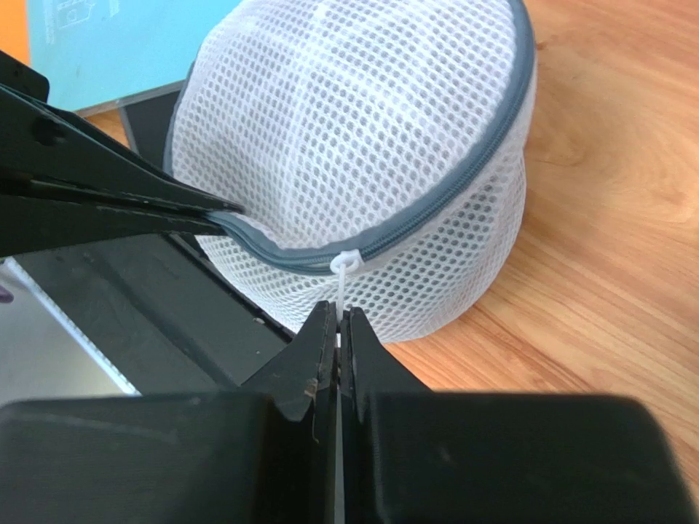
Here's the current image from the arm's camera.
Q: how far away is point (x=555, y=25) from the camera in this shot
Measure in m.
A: Depth: 0.253 meters.
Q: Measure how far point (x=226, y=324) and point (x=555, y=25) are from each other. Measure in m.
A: Around 0.280 meters, point to point.
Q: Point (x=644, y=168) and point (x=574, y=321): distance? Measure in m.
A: They're about 0.085 meters apart.
